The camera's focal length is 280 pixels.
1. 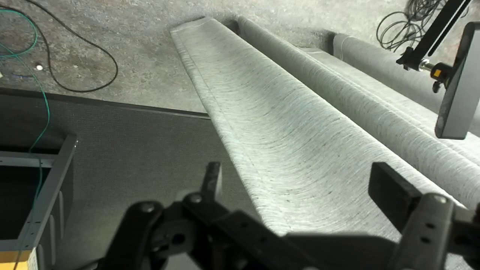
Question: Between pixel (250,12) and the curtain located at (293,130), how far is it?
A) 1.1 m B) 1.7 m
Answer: A)

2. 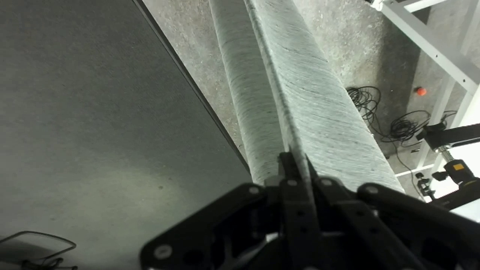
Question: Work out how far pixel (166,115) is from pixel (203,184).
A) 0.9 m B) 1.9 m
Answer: A)

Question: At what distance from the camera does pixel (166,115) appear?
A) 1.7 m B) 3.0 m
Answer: A)

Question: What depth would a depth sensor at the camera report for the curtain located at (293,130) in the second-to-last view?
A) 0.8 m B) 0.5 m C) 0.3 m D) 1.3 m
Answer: B)

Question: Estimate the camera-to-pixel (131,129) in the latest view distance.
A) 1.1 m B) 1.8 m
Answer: B)

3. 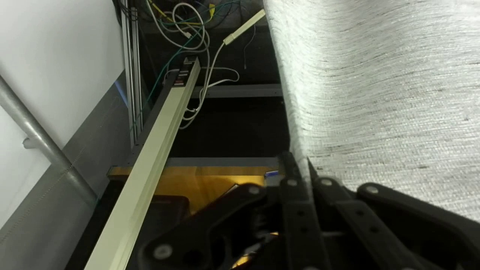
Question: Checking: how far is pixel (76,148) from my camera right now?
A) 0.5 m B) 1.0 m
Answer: B)

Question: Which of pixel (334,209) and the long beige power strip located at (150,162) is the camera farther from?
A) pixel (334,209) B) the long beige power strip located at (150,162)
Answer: B)

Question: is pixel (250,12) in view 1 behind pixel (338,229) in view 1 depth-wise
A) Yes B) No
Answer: A)

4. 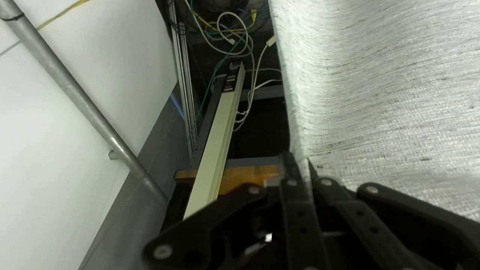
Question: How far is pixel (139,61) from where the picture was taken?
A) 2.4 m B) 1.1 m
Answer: B)

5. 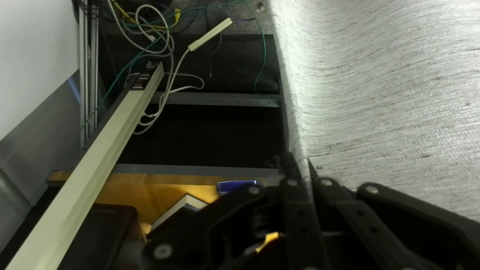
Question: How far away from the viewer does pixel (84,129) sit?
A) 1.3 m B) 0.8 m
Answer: A)

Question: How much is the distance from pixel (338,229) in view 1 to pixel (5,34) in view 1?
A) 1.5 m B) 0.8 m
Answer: A)

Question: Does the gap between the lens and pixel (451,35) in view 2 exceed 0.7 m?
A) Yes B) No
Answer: A)

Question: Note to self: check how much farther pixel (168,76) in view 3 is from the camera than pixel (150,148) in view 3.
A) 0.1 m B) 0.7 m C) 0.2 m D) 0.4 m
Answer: D)

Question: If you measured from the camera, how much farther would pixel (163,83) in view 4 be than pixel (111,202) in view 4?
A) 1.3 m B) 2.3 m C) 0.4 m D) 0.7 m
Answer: C)

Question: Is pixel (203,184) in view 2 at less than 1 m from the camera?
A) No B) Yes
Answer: A)

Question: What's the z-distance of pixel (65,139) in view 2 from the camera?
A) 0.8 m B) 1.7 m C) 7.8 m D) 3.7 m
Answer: B)

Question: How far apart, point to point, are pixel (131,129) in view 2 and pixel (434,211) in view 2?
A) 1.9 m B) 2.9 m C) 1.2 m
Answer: A)

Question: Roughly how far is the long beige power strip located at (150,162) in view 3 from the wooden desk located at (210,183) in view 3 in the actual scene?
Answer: 0.2 m

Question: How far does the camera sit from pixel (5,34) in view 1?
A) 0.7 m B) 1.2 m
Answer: B)

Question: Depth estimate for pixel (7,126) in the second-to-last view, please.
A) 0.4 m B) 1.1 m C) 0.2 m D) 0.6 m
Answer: D)

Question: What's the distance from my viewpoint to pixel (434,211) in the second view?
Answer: 0.1 m

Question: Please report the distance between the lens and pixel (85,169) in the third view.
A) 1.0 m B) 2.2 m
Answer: A)

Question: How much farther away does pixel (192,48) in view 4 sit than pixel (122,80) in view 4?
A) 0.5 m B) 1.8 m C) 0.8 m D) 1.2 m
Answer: A)

